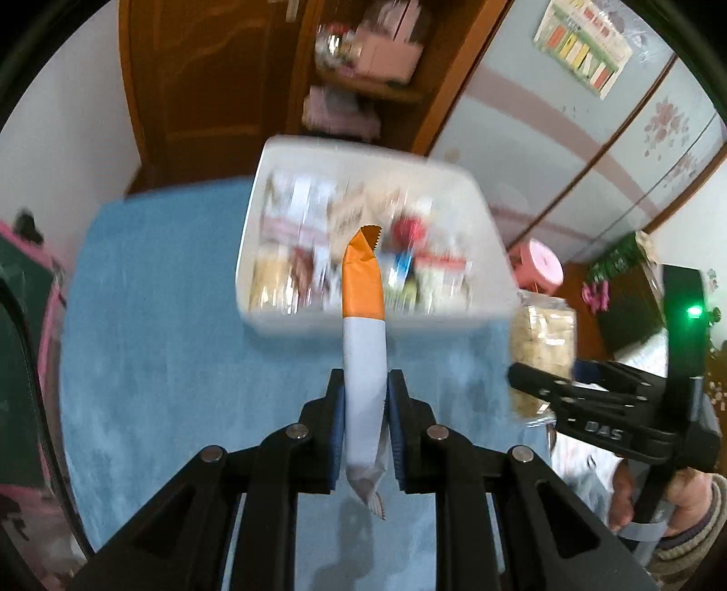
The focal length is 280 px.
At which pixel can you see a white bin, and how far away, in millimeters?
(314, 152), 322 millimeters

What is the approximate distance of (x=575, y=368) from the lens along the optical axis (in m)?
0.17

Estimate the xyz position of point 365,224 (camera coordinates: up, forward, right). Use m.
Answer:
(0.093, 0.301, 0.004)

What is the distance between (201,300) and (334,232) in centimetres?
17.1

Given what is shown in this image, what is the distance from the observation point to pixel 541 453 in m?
0.29

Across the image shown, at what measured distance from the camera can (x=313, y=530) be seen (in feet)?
0.67

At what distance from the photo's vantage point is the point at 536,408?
152 mm

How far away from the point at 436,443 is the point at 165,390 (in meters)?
0.27

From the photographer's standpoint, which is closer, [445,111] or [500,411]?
[500,411]

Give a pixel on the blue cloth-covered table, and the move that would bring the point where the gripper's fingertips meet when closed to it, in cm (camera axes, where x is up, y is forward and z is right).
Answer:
[159, 341], offset (-0.1, 10.9, -21.5)

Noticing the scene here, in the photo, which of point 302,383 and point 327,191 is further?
point 327,191

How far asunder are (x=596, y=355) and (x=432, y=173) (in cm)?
189.5

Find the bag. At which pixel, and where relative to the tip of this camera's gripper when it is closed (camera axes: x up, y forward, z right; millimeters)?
[540,336], offset (13, 47, 133)

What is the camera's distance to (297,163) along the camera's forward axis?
0.33 meters

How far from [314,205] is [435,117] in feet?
1.81

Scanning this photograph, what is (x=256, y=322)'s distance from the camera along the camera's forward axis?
226mm

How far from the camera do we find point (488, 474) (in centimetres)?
6.2

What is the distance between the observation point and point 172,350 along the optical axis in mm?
242

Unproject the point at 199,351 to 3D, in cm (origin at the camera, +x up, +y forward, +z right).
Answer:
(-4.4, 25.0, -16.6)

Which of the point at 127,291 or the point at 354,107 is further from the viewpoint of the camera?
the point at 354,107
